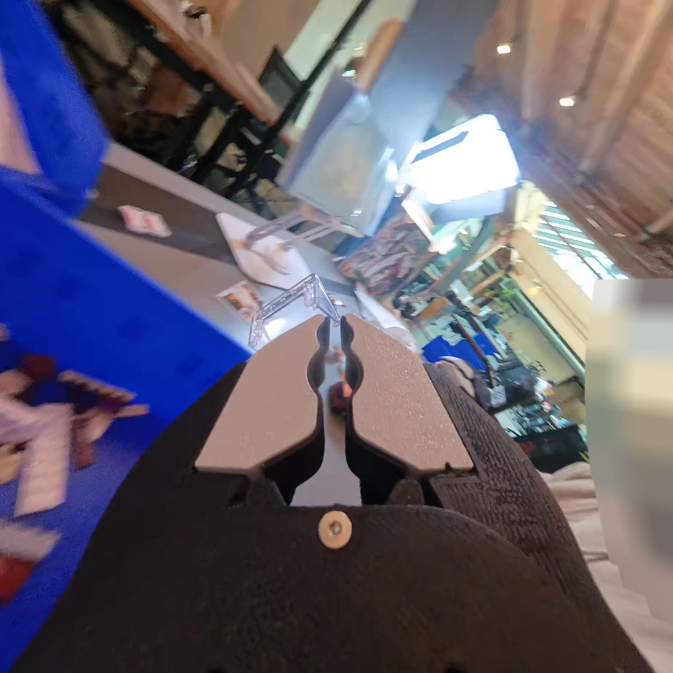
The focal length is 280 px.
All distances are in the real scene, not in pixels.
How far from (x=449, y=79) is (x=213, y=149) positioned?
186.5 centimetres

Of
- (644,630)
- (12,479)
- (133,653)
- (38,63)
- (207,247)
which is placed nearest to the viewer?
(133,653)

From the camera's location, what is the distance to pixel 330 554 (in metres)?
0.047

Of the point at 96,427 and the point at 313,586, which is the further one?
the point at 96,427

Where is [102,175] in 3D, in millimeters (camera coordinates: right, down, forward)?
(-298, -204, 359)

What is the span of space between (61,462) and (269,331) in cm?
16.3

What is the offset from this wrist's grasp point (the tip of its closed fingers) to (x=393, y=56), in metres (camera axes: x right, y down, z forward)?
(0.068, -0.325, 0.192)

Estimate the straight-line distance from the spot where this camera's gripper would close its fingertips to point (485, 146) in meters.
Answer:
0.819

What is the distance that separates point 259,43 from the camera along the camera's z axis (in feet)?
11.710

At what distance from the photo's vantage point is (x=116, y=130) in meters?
1.738

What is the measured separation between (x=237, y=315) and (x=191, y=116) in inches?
74.28

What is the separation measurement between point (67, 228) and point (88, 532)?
0.184m

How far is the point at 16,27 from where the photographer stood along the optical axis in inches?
11.04

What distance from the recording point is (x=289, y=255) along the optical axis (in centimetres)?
65.1

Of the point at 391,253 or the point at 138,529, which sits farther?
the point at 391,253

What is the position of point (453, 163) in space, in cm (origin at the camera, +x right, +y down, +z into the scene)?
(33.0, -49.0, 79.8)

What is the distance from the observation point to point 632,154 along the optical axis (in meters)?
3.540

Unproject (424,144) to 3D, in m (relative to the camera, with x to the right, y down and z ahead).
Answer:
(0.251, -0.549, 0.807)

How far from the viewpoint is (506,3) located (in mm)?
3562

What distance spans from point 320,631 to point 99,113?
101.69 inches

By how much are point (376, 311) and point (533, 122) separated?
587.4cm

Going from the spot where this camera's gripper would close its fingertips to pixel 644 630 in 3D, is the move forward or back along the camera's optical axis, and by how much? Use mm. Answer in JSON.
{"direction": "forward", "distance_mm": 75}

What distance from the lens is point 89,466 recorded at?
0.189m

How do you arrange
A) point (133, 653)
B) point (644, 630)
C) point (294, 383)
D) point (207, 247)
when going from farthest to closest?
1. point (207, 247)
2. point (644, 630)
3. point (294, 383)
4. point (133, 653)

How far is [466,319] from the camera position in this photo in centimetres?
419.4

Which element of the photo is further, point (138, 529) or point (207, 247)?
point (207, 247)

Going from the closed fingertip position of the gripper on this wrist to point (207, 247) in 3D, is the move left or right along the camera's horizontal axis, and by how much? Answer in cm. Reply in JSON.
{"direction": "left", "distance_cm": 20.0}
